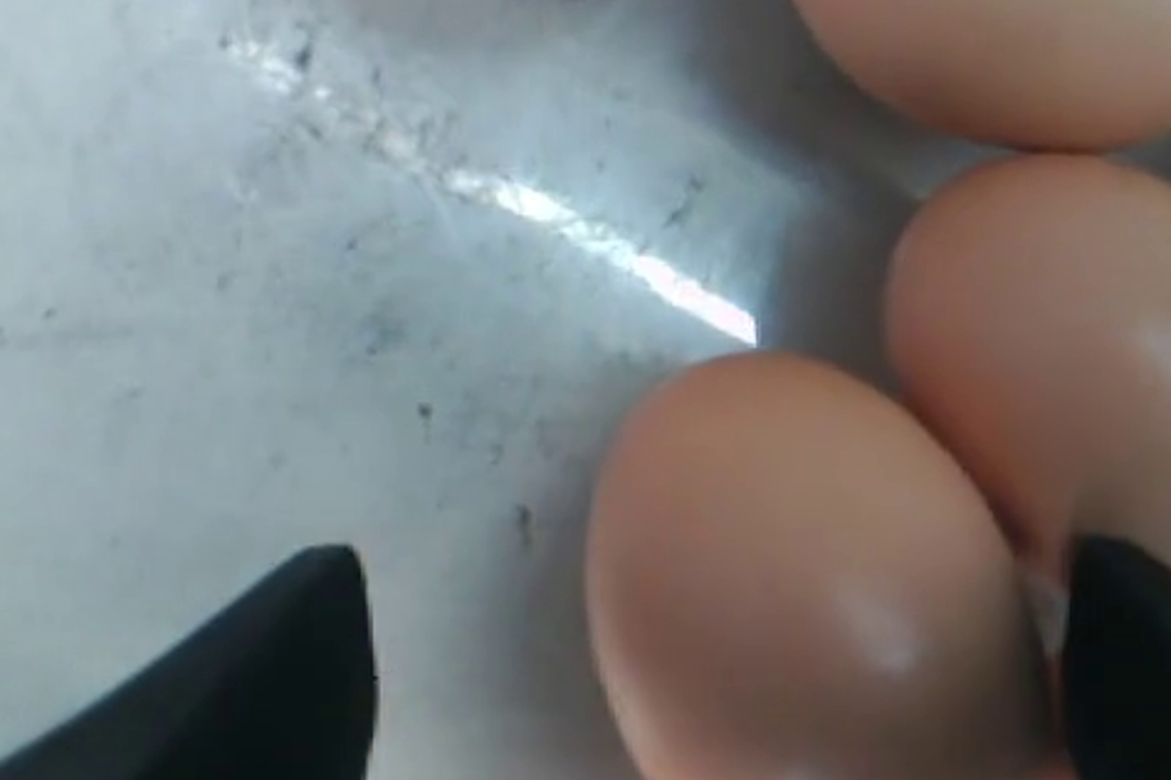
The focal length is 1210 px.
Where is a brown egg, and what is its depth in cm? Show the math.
Location: (816, 640)
Opposite edges: (616, 713), (1019, 587)
Span in pixels = √((1019 - 616)² + (713 - 587)²) = 422 px
Real span ≈ 3.9 cm
Distance from the camera = focal length · real span / span in pixels = 1210 · 3.9 / 422 = 11.2 cm
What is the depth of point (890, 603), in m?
0.106
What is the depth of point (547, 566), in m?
0.142
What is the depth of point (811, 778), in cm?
10.4
